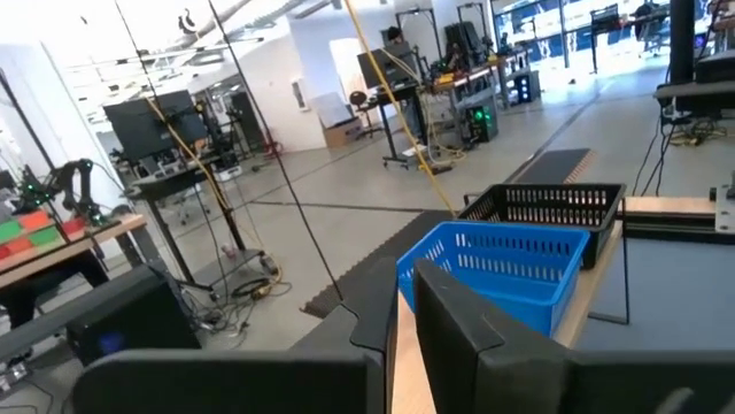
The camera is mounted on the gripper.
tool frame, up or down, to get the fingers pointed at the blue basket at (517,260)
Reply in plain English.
For pointing at the blue basket at (517,260), the required vertical shift in the gripper's frame is down.
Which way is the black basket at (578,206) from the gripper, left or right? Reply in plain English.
In this image, the black basket at (578,206) sits on the gripper's right.
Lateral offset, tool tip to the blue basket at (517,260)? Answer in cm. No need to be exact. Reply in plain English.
Relative to the jaws, the side-to-side position of the blue basket at (517,260) is 14 cm to the right.
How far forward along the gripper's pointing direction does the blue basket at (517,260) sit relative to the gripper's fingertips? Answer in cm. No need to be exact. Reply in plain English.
The approach-axis offset between the TCP and the blue basket at (517,260) is 24 cm.
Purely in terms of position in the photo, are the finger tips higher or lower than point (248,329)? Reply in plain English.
In the photo, the finger tips appear higher than point (248,329).
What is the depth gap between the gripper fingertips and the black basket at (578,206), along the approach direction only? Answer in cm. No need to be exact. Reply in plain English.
Looking down the gripper's axis, the fingertips are behind the black basket at (578,206) by 31 cm.
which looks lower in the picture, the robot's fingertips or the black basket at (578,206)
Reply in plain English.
The robot's fingertips are lower in the picture.
